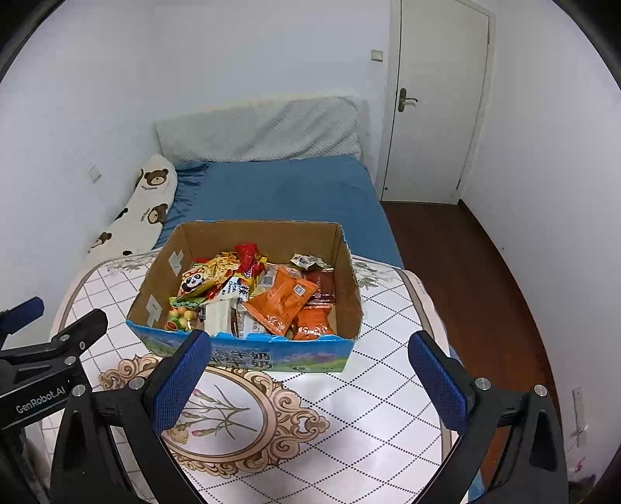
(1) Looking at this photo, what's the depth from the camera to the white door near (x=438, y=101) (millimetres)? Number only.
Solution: 1330
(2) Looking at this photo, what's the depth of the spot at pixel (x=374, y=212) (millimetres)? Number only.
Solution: 1176
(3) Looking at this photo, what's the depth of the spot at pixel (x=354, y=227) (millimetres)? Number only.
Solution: 1097
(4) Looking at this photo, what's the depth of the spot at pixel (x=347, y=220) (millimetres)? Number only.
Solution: 1137
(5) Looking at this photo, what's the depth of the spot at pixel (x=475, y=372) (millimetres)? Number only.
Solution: 983
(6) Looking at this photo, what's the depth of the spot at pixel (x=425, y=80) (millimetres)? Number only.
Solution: 1215
